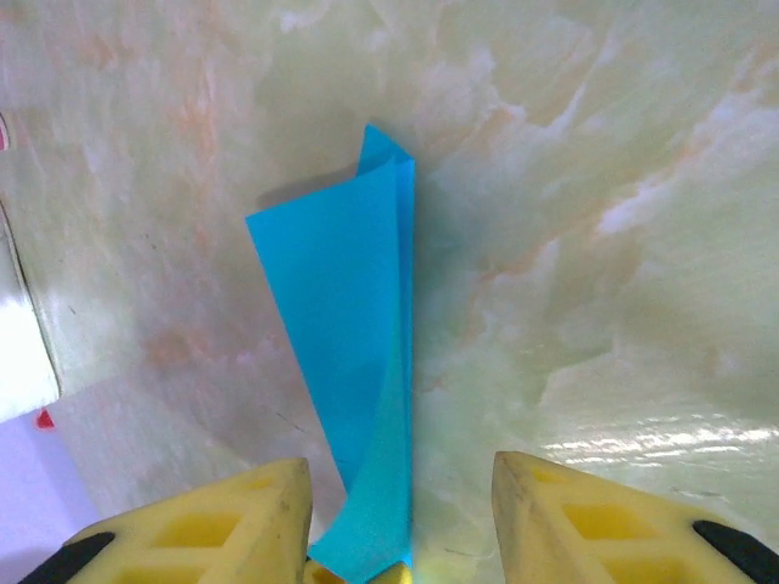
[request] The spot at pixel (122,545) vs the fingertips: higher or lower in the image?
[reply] lower
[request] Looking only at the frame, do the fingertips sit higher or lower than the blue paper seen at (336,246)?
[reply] lower
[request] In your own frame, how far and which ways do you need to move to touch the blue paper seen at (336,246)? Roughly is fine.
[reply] left: 2 cm, up: 2 cm and forward: 8 cm
